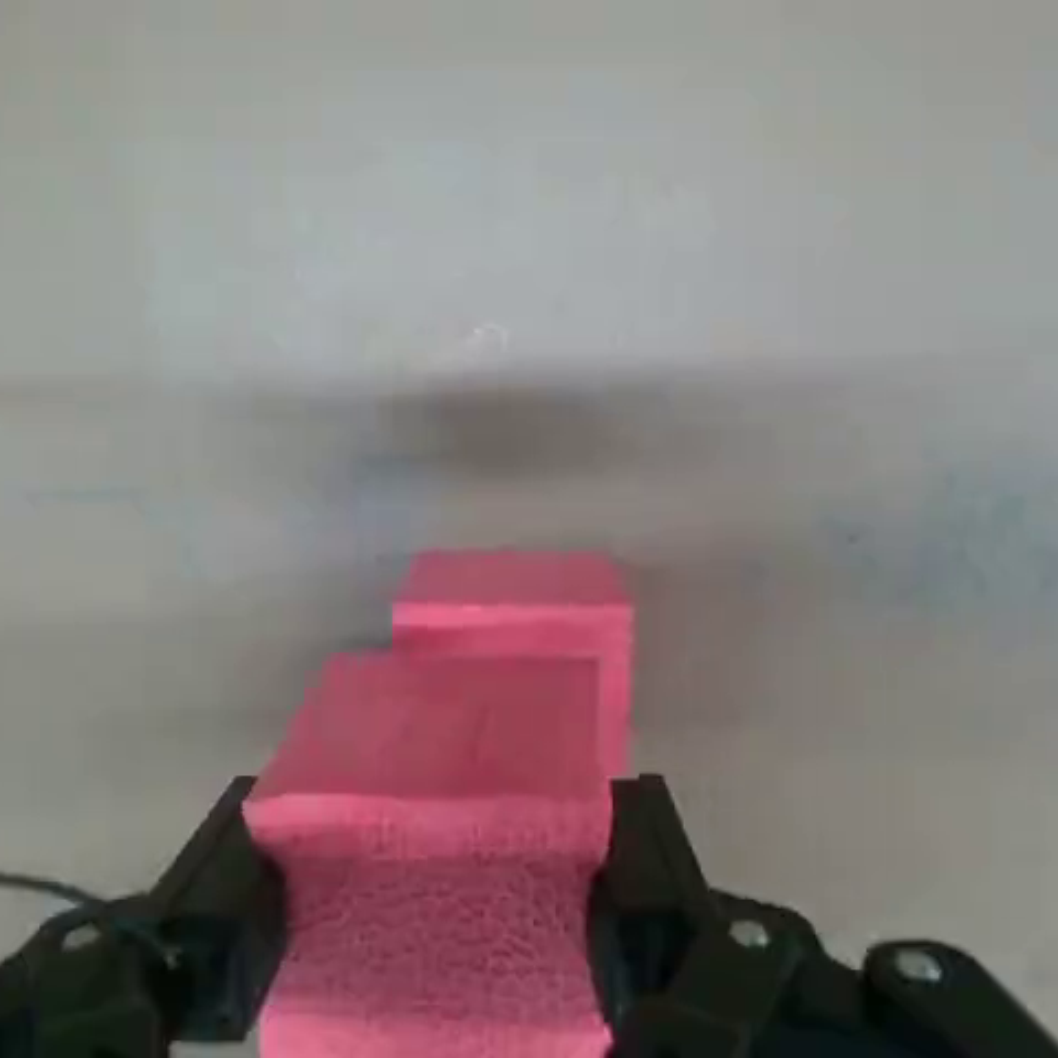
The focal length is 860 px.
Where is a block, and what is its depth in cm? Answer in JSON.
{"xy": [389, 843], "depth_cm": 11.8}
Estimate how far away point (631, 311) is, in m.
0.264
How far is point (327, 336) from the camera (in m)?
0.266
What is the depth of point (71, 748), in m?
0.295
